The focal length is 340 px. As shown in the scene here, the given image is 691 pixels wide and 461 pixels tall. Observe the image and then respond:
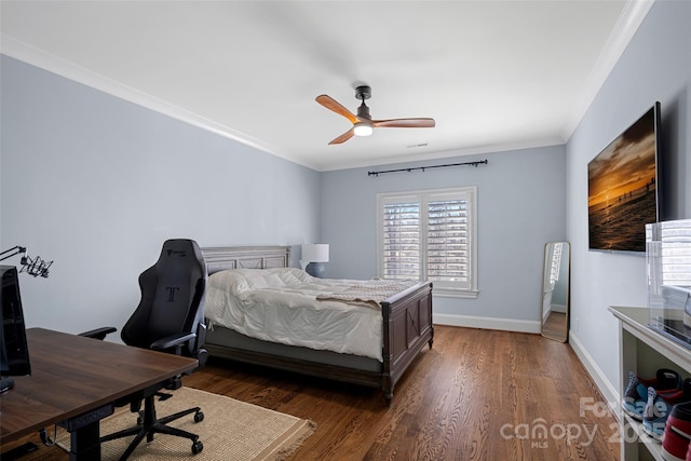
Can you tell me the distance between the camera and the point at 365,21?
6.96 ft

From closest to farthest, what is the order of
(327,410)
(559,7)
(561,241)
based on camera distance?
1. (559,7)
2. (327,410)
3. (561,241)

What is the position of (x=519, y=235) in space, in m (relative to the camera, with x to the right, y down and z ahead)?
(2.44, 0.08, 4.71)

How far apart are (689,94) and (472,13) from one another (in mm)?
1181

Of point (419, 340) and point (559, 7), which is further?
point (419, 340)

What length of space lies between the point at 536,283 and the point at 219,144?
14.9ft

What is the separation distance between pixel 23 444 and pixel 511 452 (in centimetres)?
302

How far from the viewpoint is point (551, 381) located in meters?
3.04

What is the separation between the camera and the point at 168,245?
2.35 metres

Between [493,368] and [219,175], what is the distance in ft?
12.1

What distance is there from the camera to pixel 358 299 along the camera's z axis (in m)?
2.80

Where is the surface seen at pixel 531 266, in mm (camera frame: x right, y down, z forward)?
(2569, 491, 4645)

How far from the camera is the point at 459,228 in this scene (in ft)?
16.5

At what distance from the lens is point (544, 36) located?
7.52ft

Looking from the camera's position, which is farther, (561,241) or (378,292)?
(561,241)

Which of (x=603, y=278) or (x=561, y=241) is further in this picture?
(x=561, y=241)

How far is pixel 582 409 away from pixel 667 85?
2.25 meters

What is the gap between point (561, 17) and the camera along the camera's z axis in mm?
2100

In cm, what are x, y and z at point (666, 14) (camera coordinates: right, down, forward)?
(162, -109, 170)

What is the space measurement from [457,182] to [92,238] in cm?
450

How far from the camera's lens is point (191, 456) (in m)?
2.01

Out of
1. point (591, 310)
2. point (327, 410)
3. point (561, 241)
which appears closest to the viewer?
point (327, 410)

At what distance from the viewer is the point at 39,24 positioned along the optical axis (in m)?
2.17
